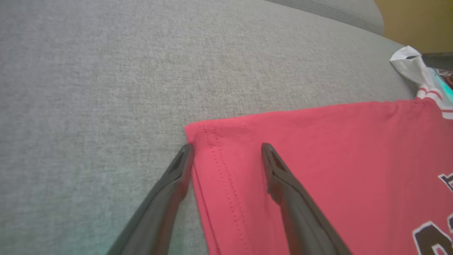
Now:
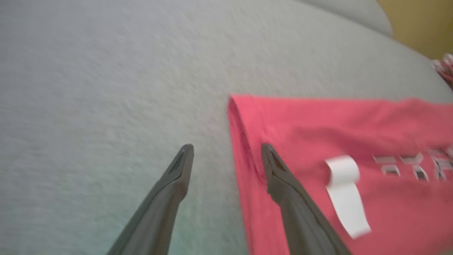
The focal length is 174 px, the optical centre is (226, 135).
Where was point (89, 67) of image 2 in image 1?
out of view
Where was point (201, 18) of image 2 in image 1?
[168, 110]
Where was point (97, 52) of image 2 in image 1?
out of view
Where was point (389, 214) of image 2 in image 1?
out of view
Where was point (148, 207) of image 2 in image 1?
on the gripper
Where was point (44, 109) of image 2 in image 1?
out of view
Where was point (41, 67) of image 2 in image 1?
out of view
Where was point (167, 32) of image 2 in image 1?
[107, 166]
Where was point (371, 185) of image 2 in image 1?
out of view
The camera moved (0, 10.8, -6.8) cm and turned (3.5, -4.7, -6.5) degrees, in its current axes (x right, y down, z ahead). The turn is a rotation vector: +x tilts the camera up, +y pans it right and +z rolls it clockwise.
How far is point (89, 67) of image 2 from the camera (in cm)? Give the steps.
Match in image 1: out of view, so can't triangulate
Depth by eye ≈ 12.3 cm
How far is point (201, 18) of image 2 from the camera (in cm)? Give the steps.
Match in image 1: (168, 110)
Lens distortion: small
Corrected for the turn = (168, 110) rotated by (-3.5, 4.7, 6.5) degrees = (186, 116)
Parallax in y = 116 - 18 = 98 px
Pixels from centre = 116 - 135 = -19 px
Depth = (focal length * move down - pixels from centre * move ahead) / parallax = (174 * 10.8 - (-19) * (-6.8)) / 98 = (1879.2 - 129.2) / 98 = 1750 / 98 = 17.9 cm
